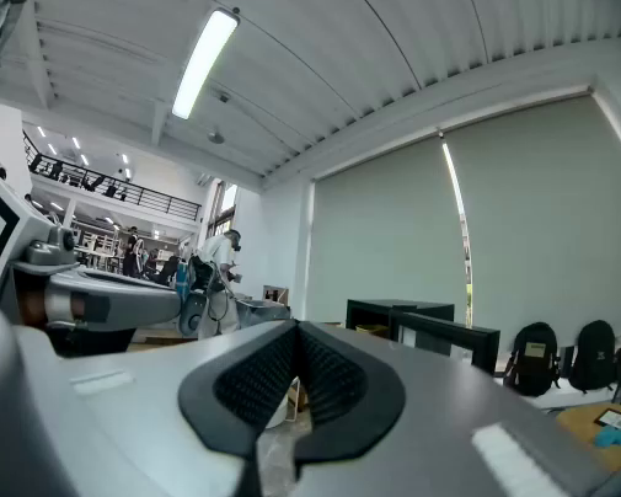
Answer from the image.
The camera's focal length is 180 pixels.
How much is the distance from the spot at pixel <332, 175> to the spot at pixel <397, 295>? Use m. A rough figure will do. Just the number.

1.7

How much depth separates the spot at pixel <229, 246> from the spot at pixel <250, 142>? Use m. A rough figure will do. Just the number.

0.5

closest to cam between the spot at pixel <379, 143> and the spot at pixel <344, 75>?

spot at pixel <344, 75>

Compare the depth of the spot at pixel <397, 295> and the spot at pixel <332, 175>; which is closer to the camera?

spot at pixel <397, 295>

what's the real distance the spot at pixel <250, 142> to the spot at pixel <210, 299>
Use m. A rough figure will do. Just the number.

2.1

How far does the spot at pixel <210, 299> lie from the point of view of this shot? Use m. A rough figure will do. Just the number.

1.7

